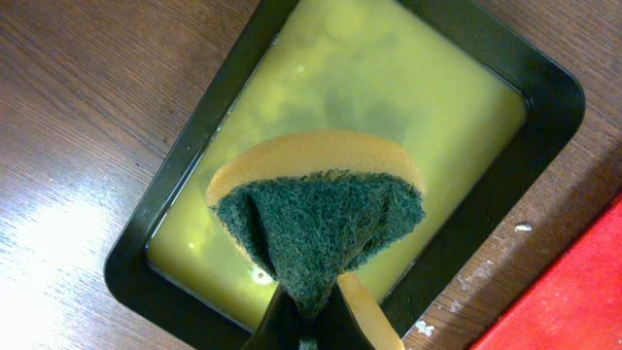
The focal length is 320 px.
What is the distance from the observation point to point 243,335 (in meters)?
0.244

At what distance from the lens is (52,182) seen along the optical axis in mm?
237

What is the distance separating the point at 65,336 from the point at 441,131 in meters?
0.341

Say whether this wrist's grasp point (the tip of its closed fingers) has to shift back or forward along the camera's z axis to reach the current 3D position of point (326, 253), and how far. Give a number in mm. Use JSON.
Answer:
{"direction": "back", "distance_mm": 21}

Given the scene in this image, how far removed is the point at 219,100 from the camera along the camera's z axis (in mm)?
201

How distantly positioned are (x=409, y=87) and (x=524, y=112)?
0.081m

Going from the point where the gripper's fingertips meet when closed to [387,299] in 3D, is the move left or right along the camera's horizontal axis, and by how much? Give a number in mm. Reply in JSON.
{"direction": "right", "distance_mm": 58}

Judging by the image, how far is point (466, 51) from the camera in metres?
0.208

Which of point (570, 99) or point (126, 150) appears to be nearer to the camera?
point (570, 99)

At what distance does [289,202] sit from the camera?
2.84 inches

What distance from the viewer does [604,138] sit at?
21.9 centimetres

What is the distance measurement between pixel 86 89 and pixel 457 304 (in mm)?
320

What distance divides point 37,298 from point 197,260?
0.142 metres

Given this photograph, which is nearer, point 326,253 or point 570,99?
point 326,253

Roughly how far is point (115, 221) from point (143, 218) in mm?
50

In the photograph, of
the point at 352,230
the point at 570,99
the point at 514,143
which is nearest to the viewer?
the point at 352,230

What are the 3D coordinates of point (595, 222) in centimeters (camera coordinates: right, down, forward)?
(20.7, 3.4, 22.7)

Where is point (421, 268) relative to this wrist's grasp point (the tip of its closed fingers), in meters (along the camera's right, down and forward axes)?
(0.080, 0.033, 0.131)

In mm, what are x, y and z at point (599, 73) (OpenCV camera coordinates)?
(196, -70, 213)

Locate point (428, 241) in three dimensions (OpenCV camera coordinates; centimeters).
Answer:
(8.6, 4.8, 23.2)

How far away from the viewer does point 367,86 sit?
0.216 meters

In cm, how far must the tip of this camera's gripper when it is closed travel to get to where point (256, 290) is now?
16.4

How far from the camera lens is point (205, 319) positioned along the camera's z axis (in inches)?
9.28

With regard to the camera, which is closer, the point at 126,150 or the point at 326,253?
the point at 326,253

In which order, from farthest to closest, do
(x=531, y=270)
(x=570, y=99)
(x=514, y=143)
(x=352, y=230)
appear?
1. (x=531, y=270)
2. (x=514, y=143)
3. (x=570, y=99)
4. (x=352, y=230)

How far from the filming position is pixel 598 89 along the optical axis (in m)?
0.214

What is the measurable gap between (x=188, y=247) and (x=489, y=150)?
0.231 m
